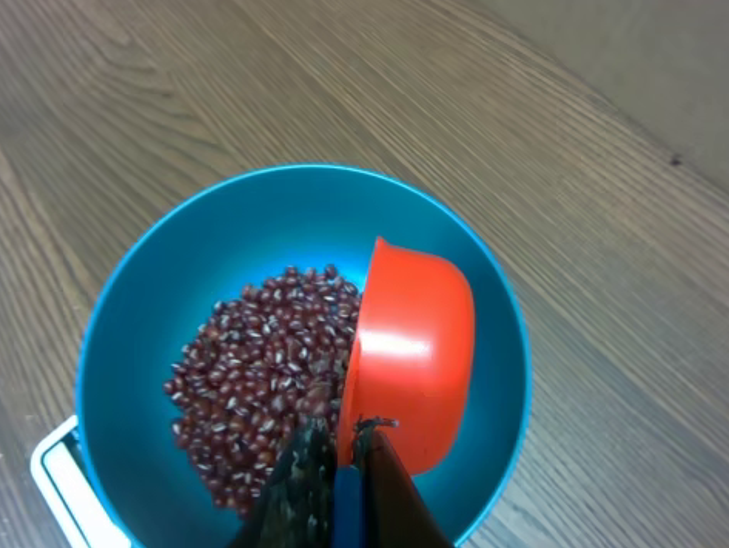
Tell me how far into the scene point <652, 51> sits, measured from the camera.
330 millimeters
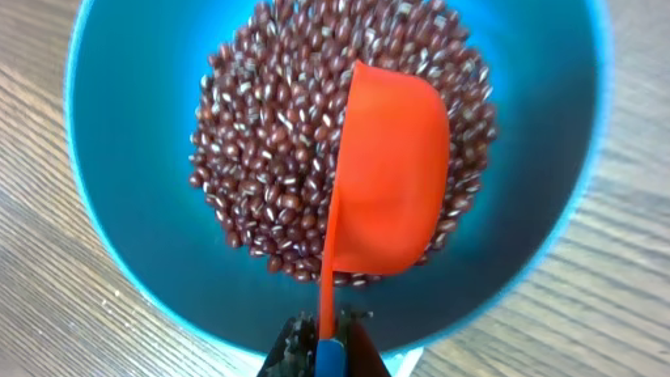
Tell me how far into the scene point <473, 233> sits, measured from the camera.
159 millimeters
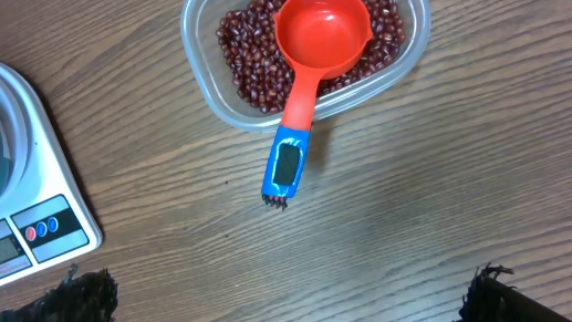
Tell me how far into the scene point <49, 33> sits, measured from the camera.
352 millimeters
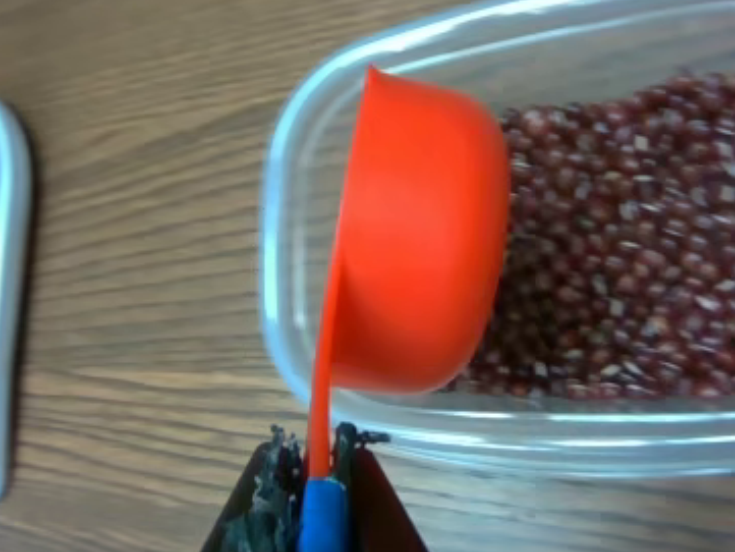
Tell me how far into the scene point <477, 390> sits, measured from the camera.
209 millimeters
